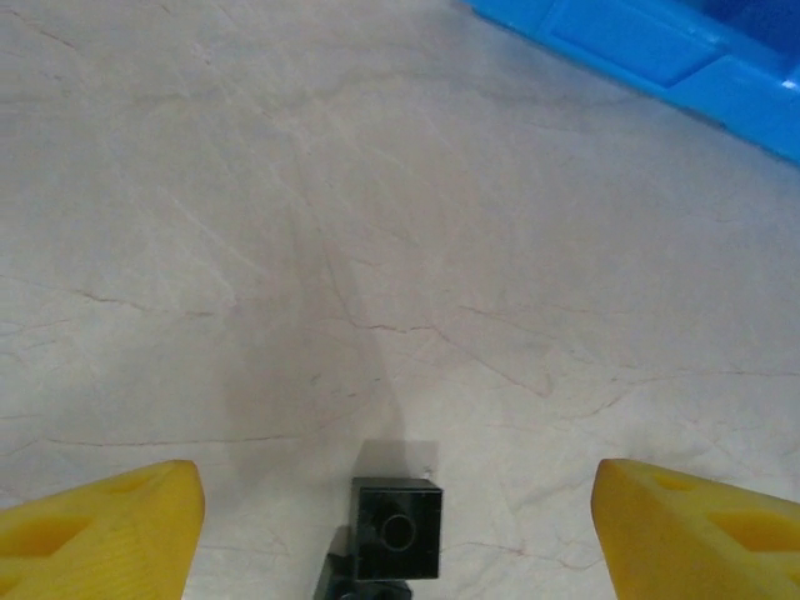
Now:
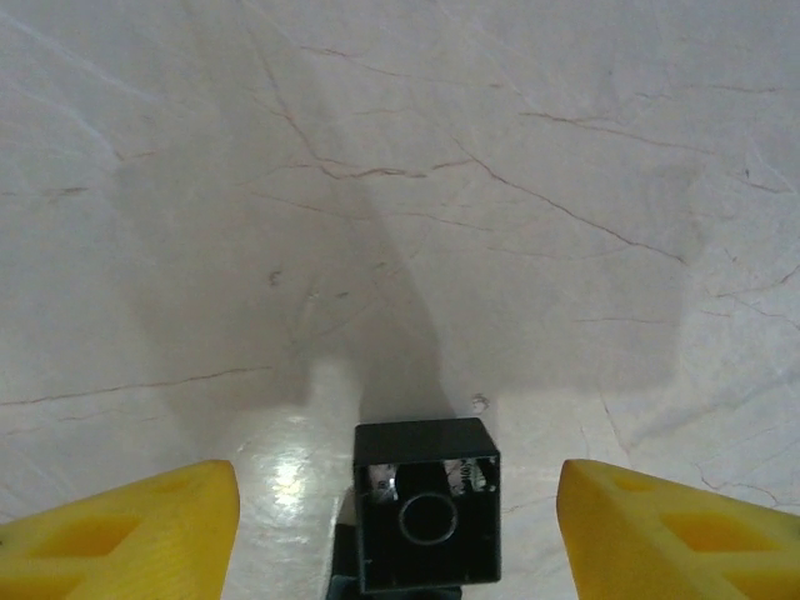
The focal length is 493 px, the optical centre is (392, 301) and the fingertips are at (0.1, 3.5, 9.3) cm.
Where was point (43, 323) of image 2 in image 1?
[162, 392]
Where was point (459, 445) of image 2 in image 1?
[418, 485]
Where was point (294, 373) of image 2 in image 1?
[315, 442]
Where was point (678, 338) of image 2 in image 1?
[540, 441]
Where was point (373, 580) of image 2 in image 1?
[362, 573]
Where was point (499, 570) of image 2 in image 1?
[438, 573]
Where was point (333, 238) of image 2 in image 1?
[351, 360]
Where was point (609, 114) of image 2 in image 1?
[503, 312]
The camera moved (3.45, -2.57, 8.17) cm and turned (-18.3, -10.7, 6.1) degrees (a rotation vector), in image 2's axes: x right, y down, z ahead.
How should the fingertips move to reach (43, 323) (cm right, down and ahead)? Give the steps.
In image 1: (162, 392)
Lens distortion: small
With the camera's turn undone = (162, 392) rotated by (18.3, 10.7, -6.1) degrees = (271, 250)
Parallax in x = 271 - 43 = 228 px
Pixels from centre = 271 - 392 = -121 px
Depth = (focal length * move right - pixels from centre * move ahead) / parallax = (493 * 3.45 - (-121) * 8.17) / 228 = (1700.85 - (-988.57)) / 228 = 2689.42 / 228 = 11.8 cm
Right of the camera = (x - centre x) * depth / focal length = (43 - 392) * 11.8 / 493 = -8.4 cm
Down from the camera = (y - centre y) * depth / focal length = (323 - 301) * 11.8 / 493 = 0.5 cm
Offset = (right, down, depth) - fingertips = (-8.4, 0.5, 11.8) - (0.1, 3.5, 9.3) = (-8.5, -3.0, 2.5) cm
Is that point where the fingertips would close? no
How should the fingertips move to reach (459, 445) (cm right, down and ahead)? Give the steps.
In image 1: (418, 485)
Lens distortion: small
With the camera's turn undone = (418, 485) rotated by (18.3, 10.7, -6.1) degrees = (519, 314)
Parallax in y = 314 - 445 = -131 px
Pixels from centre = 314 - 301 = 13 px
Depth = (focal length * move down - pixels from centre * move ahead) / parallax = (493 * (-2.57) - 13 * 8.17) / (-131) = (-1267.01 - 106.21) / (-131) = -1373.22 / (-131) = 10.5 cm
Right of the camera = (x - centre x) * depth / focal length = (459 - 392) * 10.5 / 493 = 1.4 cm
Down from the camera = (y - centre y) * depth / focal length = (445 - 301) * 10.5 / 493 = 3.1 cm
Offset = (right, down, depth) - fingertips = (1.4, 3.1, 10.5) - (0.1, 3.5, 9.3) = (1.3, -0.4, 1.2) cm
Is that point where the fingertips would close? maybe
